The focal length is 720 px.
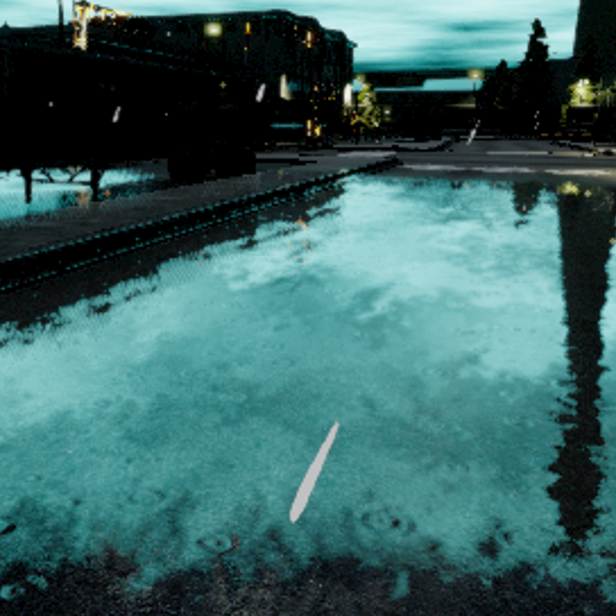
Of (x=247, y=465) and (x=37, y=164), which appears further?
(x=37, y=164)

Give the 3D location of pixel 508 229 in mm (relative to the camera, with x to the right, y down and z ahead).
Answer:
(3985, -1631, 15175)

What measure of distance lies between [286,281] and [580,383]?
14.2ft

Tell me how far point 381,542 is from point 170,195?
14832 mm

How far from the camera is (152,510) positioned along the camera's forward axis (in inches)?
157

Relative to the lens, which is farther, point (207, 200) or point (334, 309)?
point (207, 200)

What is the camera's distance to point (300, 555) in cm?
369

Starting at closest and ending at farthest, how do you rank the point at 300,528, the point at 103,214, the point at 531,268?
the point at 300,528 < the point at 531,268 < the point at 103,214

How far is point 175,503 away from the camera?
13.4 ft

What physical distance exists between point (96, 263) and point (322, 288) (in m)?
3.47

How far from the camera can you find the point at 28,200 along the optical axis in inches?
760

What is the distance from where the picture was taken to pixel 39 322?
737 cm

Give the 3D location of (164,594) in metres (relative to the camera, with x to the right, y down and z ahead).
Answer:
(-0.66, 1.28, 3.32)

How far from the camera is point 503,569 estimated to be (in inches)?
146

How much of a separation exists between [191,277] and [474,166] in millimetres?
30222

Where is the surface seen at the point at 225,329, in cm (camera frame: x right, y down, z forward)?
(-87, 21, 742)

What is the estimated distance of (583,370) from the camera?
263 inches

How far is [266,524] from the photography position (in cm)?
394

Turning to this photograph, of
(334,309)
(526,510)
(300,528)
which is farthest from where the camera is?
(334,309)

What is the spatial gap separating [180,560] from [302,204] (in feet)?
51.3

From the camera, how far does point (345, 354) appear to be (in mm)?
6807

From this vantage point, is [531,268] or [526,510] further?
[531,268]

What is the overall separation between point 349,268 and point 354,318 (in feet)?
9.15
